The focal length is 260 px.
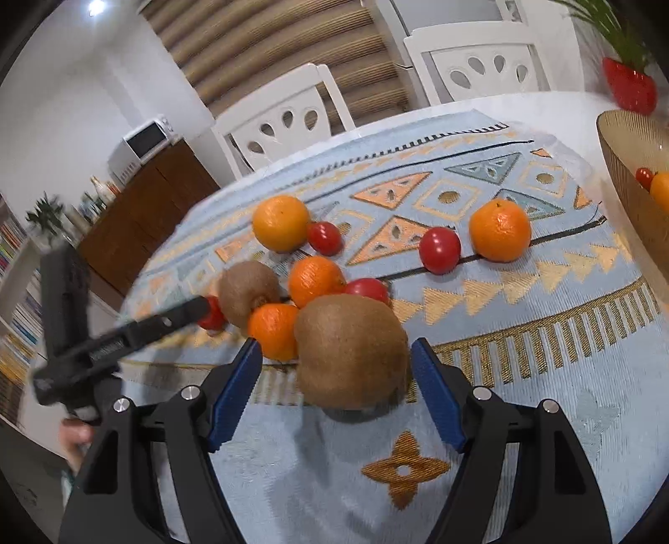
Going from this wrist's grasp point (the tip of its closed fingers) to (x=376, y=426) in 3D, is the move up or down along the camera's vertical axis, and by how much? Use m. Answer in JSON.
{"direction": "down", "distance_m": 0.044}

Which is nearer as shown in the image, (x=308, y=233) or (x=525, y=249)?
(x=525, y=249)

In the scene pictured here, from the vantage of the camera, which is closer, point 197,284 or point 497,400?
point 497,400

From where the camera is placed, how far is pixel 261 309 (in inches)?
6.31

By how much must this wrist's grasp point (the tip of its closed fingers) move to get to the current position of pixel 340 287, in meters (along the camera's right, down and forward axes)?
(0.002, -0.029, 0.038)

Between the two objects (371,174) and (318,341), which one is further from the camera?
(371,174)

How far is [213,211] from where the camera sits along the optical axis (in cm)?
46.7

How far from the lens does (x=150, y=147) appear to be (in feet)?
3.89

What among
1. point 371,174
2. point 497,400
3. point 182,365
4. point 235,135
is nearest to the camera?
point 497,400

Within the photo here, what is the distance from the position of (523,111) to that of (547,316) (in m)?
0.38

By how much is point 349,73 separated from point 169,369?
1719 mm

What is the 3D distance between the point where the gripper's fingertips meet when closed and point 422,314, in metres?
0.06

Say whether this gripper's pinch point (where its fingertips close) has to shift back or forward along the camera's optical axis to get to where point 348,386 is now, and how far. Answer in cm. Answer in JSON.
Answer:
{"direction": "back", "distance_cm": 2.2}

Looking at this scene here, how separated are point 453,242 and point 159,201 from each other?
1612mm

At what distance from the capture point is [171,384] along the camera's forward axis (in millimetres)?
208

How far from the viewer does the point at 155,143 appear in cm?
122.8

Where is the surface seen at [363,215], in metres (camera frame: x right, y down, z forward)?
(0.026, -0.056, 0.231)

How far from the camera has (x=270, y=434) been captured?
0.14 meters

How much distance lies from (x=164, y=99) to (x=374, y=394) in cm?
222.4

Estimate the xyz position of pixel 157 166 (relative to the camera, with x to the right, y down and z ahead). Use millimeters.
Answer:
(-1100, -678, 1212)

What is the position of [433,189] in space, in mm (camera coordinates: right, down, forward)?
(88, -78, 209)

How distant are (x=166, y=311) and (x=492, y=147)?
32.8 cm

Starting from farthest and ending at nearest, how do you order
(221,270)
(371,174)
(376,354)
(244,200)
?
(244,200) → (221,270) → (371,174) → (376,354)

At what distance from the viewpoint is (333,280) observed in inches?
6.52

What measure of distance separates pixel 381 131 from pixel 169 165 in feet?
5.09

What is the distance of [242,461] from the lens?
0.13 metres

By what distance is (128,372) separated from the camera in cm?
25.7
